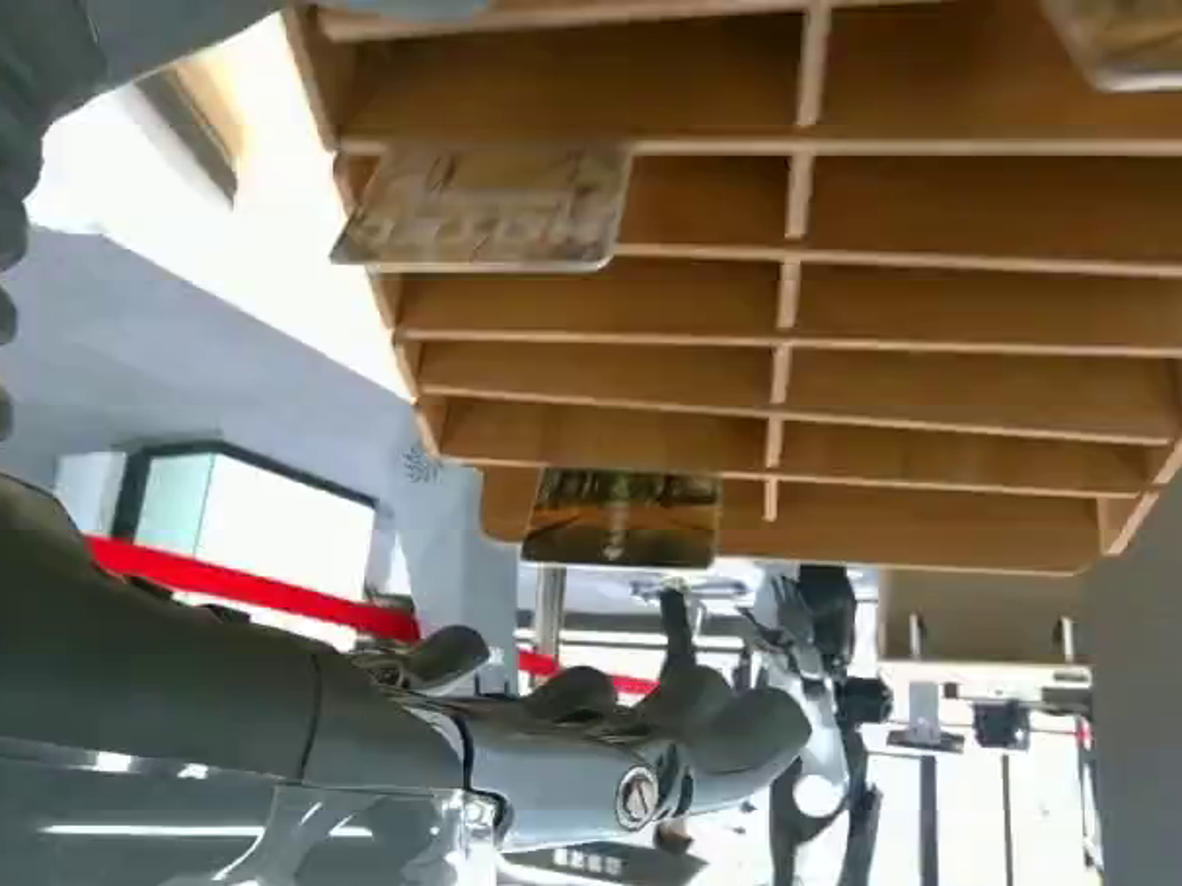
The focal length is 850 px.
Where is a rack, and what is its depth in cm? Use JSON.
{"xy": [964, 293], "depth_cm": 20.8}
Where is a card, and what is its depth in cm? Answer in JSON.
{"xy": [626, 515], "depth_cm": 25.0}
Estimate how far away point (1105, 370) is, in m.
0.223
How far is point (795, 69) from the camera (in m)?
0.177
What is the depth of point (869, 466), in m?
0.243
